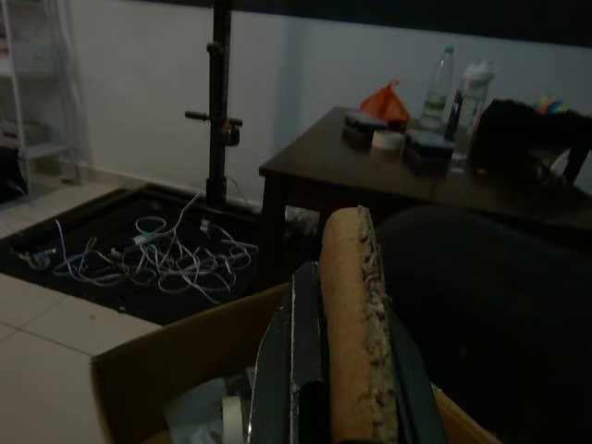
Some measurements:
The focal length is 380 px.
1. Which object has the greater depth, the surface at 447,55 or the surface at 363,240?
The surface at 447,55
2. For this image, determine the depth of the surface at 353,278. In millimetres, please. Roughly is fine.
73 mm
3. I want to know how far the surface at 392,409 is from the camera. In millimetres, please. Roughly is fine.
63 mm
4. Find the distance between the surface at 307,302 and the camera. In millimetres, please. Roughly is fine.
82 mm
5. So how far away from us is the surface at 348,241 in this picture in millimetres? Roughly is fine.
77 mm
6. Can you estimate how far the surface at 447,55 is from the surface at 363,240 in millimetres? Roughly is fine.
1381 mm
